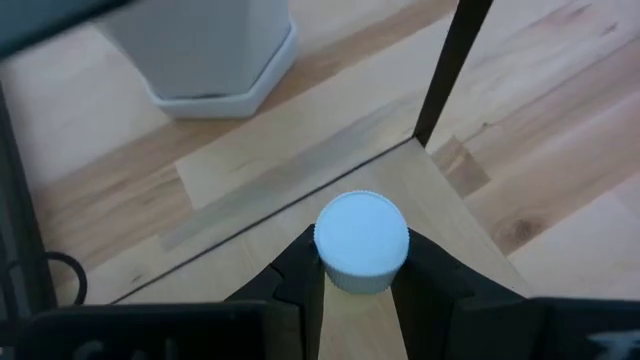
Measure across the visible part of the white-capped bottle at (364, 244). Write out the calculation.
Physical size ≈ 2.9 cm
Edges: (343, 194), (384, 290)
Size in the image = √((384 - 343)² + (290 - 194)²) = 104 px
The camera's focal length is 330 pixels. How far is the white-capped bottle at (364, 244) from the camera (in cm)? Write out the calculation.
Distance from the camera = focal length × physical size / size in the image = 330 × 2.9 / 104 = 9.2 cm
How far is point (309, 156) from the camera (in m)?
0.235
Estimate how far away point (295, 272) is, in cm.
7.1
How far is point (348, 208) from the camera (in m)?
0.093
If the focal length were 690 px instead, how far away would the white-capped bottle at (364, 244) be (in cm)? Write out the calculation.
Distance from the camera = focal length × physical size / size in the image = 690 × 2.9 / 104 = 19.2 cm
